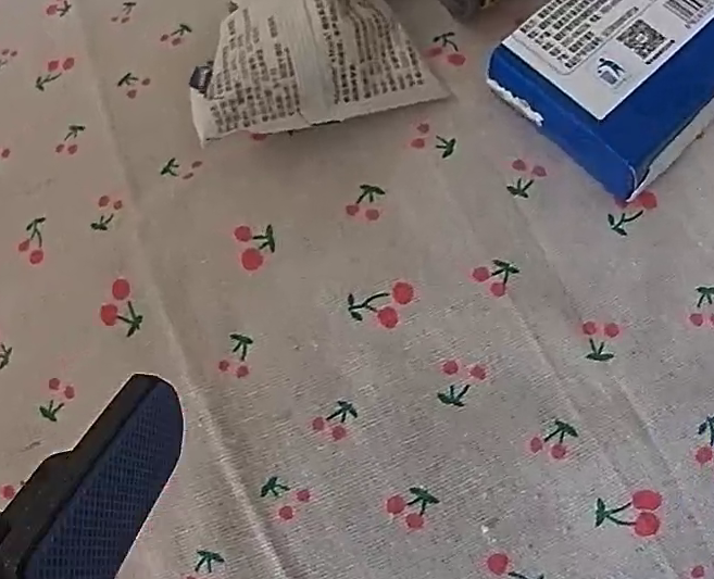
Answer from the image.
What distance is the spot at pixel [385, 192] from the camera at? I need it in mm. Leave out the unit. 193
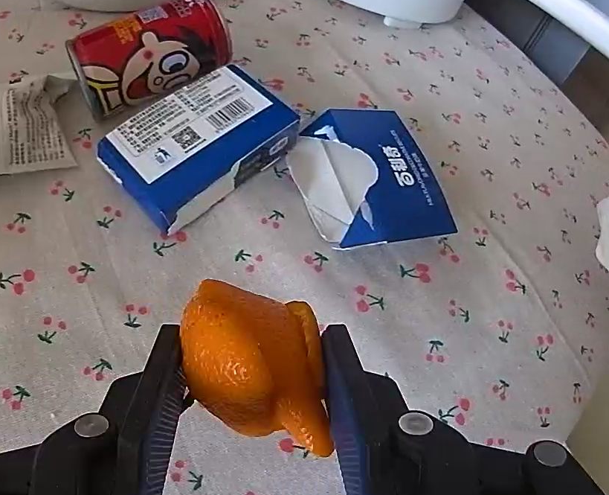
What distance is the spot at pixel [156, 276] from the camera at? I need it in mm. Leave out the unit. 203
